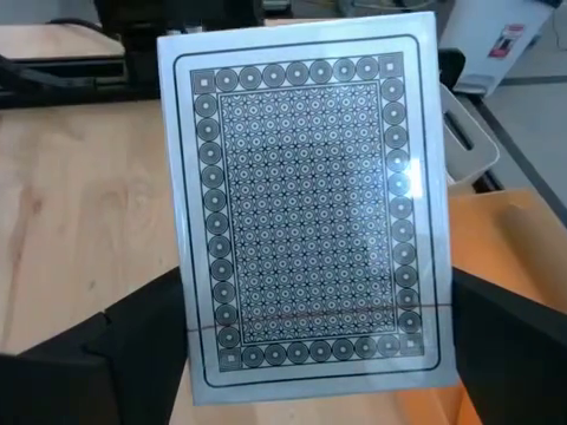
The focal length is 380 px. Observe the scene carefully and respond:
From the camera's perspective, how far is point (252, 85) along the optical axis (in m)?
0.092

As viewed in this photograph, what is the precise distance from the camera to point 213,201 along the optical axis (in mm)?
94

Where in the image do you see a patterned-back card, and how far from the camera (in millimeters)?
(306,202), 94 millimeters

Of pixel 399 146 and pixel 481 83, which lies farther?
pixel 481 83

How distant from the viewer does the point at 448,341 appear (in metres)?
0.094

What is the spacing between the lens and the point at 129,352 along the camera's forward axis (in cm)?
6.4

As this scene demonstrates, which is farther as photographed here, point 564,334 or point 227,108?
point 227,108

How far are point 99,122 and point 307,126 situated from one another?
1.439 ft

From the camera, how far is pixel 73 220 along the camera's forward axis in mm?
374

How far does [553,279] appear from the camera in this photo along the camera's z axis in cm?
35.4

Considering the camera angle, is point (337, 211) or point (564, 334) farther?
point (337, 211)

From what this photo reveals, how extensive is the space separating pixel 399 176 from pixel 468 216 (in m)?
0.330

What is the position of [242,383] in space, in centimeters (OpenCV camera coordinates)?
(-1.0, 4.2, 9.3)

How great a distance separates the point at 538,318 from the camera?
72mm

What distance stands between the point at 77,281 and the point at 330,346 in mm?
315

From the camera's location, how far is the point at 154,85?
47.8cm

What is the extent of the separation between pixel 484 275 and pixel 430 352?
1.097 ft

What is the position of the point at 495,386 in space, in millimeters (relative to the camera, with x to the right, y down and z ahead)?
(44, 36, 79)
